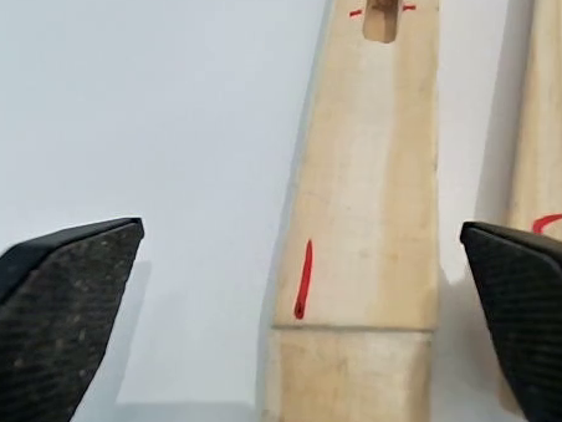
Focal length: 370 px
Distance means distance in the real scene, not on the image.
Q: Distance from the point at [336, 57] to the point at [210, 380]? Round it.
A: around 11 centimeters
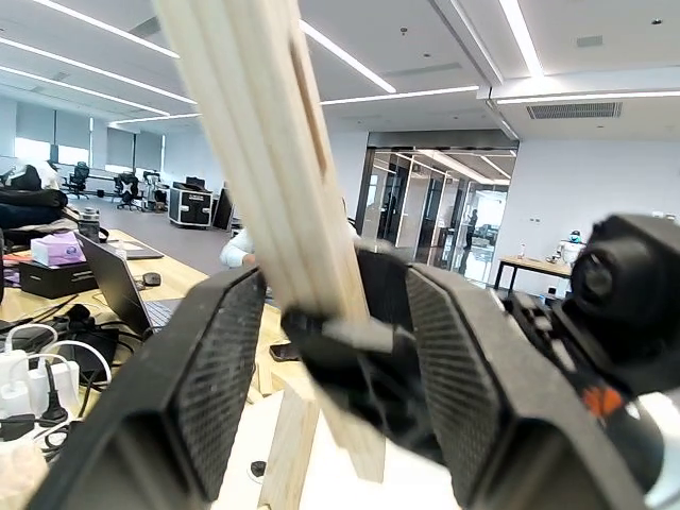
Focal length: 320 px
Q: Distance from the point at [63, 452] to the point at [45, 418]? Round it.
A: around 59 centimeters
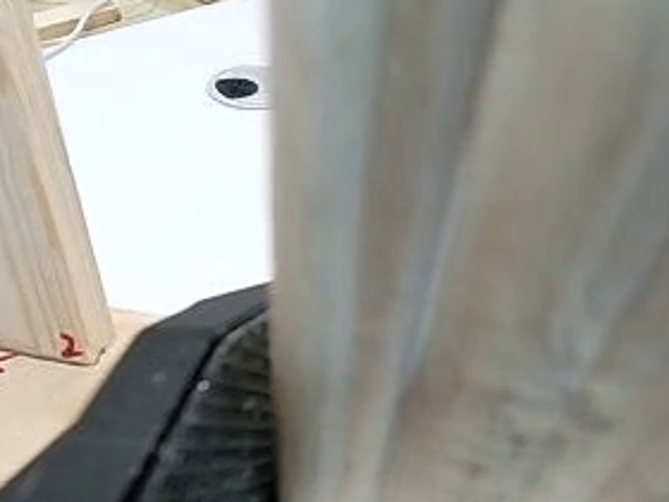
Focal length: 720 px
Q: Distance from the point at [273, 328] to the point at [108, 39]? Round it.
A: around 53 centimeters
